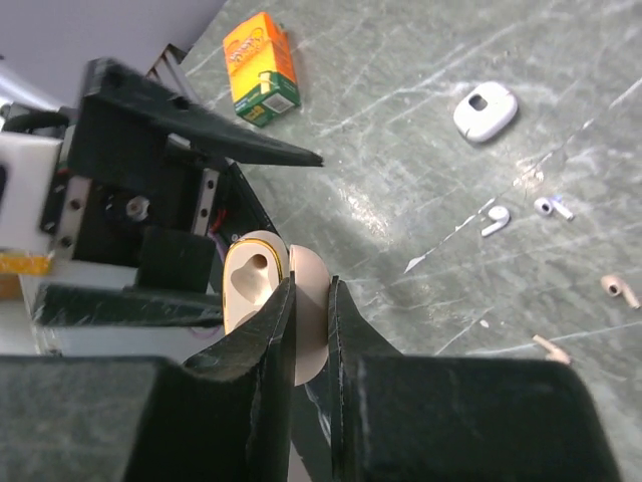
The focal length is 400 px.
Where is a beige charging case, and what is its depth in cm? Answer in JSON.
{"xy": [257, 265], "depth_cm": 15.1}
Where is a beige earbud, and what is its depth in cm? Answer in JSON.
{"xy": [614, 285], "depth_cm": 30.5}
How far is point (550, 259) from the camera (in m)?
0.339
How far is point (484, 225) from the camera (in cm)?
37.1
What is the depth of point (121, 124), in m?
0.212
